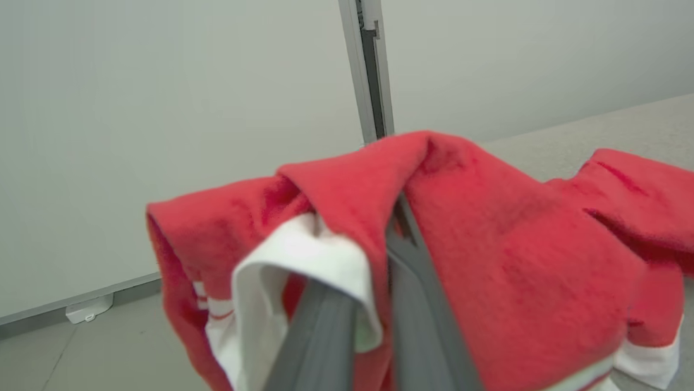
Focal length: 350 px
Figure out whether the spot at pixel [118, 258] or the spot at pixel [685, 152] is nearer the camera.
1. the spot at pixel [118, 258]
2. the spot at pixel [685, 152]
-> 2.
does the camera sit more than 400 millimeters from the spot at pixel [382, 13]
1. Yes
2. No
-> 1.
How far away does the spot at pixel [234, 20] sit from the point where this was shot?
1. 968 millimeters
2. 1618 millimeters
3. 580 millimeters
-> 3.
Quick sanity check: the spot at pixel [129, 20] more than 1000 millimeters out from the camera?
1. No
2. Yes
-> 1.
